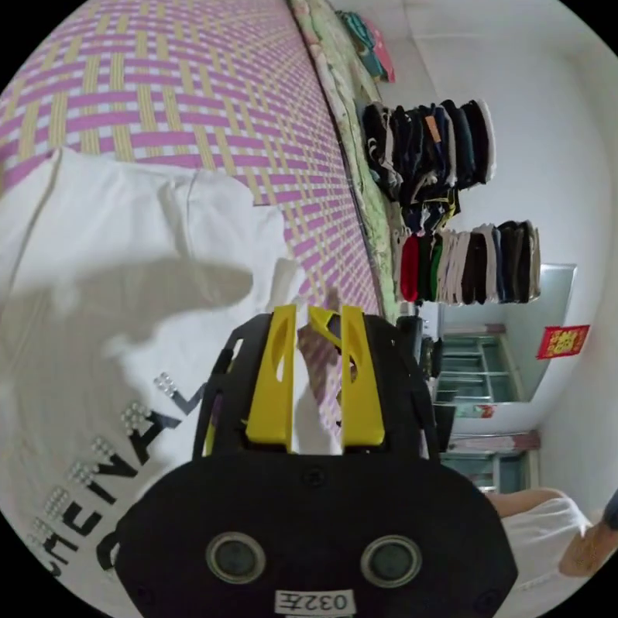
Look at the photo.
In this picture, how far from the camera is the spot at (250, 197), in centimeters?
21.9 centimeters.
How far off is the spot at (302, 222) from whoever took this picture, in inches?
12.4 inches.
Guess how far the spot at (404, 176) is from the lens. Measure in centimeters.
58.8 centimeters.
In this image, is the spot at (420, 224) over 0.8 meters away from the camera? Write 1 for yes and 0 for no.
1
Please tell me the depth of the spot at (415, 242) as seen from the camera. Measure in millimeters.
670 millimeters.
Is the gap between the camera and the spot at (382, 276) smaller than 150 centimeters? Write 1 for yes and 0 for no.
1
